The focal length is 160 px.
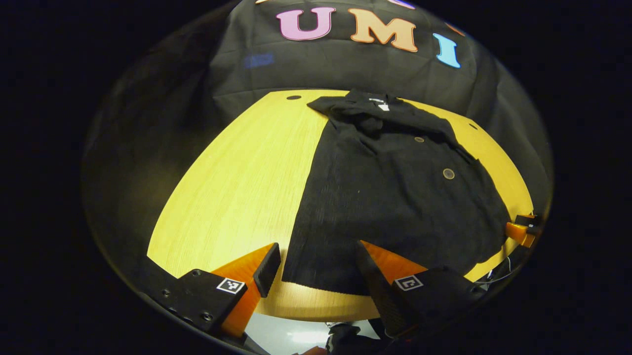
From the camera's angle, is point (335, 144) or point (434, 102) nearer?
point (335, 144)

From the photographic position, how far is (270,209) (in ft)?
0.56

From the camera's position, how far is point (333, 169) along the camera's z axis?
0.21 metres

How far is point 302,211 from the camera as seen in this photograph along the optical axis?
16.7 cm

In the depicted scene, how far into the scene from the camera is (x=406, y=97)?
615 millimetres

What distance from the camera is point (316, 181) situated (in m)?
0.20

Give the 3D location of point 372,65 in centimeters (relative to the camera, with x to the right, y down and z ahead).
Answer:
(26.8, -61.2, 51.5)

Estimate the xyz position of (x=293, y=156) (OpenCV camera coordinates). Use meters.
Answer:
(-0.036, -0.041, 0.239)

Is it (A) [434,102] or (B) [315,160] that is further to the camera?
(A) [434,102]

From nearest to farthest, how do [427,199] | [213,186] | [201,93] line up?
[427,199]
[213,186]
[201,93]

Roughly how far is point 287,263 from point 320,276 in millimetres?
34

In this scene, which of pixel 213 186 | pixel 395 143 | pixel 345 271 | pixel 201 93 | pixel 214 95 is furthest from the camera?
pixel 214 95

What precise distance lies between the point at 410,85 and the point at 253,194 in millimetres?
875

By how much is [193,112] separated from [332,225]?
81.0 centimetres

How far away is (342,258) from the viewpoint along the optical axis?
128 millimetres

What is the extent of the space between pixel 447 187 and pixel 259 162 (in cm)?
28.8

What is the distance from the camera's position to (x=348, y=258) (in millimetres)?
128

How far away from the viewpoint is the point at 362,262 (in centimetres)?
11.2

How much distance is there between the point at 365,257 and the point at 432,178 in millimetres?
163

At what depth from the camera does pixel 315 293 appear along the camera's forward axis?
10.5cm

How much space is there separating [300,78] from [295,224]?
0.78m

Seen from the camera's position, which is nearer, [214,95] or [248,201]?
[248,201]

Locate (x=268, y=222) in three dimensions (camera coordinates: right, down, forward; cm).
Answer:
(-5.2, 5.4, 16.0)
